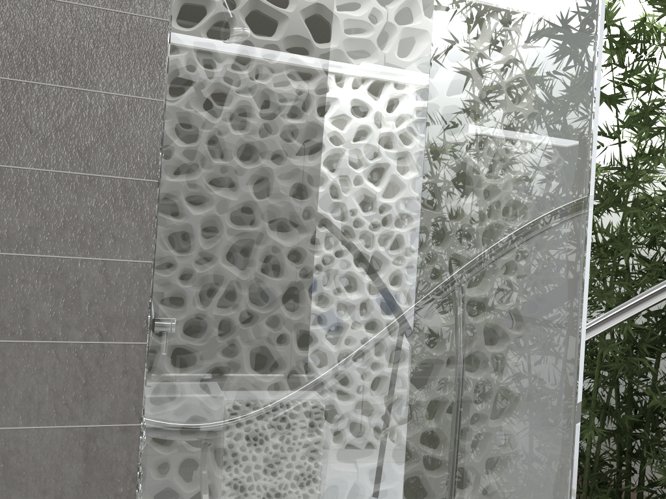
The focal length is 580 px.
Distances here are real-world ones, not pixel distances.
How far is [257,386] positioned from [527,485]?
2.00 feet

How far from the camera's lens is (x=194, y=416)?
972 millimetres

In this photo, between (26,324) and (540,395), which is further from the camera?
(540,395)

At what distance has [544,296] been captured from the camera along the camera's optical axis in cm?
119

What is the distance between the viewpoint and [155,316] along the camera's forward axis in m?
0.95

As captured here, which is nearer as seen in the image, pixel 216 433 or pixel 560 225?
pixel 216 433

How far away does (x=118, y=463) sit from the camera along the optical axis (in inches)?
36.7

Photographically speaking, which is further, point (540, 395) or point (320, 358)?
point (540, 395)

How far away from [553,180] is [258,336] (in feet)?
2.24

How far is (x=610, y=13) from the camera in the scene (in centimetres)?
367

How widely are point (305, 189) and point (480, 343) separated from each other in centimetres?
47

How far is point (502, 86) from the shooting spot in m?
1.16

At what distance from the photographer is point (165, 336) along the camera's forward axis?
3.14ft

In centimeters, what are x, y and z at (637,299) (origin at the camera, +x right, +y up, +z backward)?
(110, -18, -208)

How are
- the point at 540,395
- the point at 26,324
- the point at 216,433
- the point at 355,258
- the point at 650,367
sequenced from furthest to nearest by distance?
the point at 650,367
the point at 540,395
the point at 355,258
the point at 216,433
the point at 26,324

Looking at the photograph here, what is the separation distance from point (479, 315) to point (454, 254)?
5.3 inches

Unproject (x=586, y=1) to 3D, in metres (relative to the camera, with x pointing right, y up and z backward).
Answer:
(0.54, 0.52, -1.22)

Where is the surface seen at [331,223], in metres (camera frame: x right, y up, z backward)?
(0.00, 0.05, -1.04)

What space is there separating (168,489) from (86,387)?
22 centimetres

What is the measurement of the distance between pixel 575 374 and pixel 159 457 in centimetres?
85

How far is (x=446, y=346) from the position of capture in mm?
1120

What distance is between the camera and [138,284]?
3.09 ft

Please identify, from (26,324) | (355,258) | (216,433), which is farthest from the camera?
(355,258)
